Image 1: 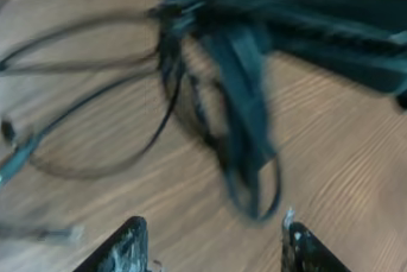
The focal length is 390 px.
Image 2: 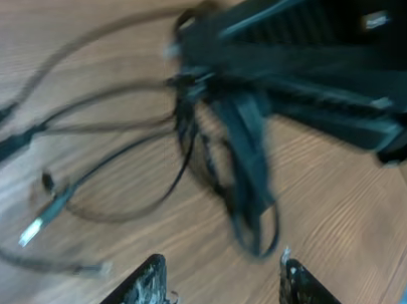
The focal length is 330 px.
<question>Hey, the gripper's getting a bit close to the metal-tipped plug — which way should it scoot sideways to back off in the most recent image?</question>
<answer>right</answer>
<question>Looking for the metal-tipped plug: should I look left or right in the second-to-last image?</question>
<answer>left</answer>
